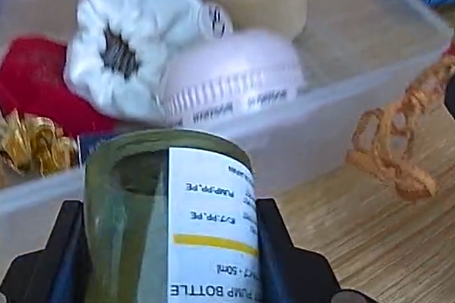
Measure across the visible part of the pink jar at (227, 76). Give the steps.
Actual span ≈ 5.7 cm
Edge pixels: (158, 97), (298, 56)
Span in the image = √((298 - 158)² + (97 - 56)²) = 146 px
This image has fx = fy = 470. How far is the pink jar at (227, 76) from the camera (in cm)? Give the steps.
Distance = focal length · actual span / span in the image = 470 · 5.7 / 146 = 18.3 cm
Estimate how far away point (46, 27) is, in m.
0.28
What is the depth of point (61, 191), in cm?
13.1
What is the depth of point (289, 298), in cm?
8.1
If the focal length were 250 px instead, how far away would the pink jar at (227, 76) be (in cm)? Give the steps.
Distance = focal length · actual span / span in the image = 250 · 5.7 / 146 = 9.8 cm
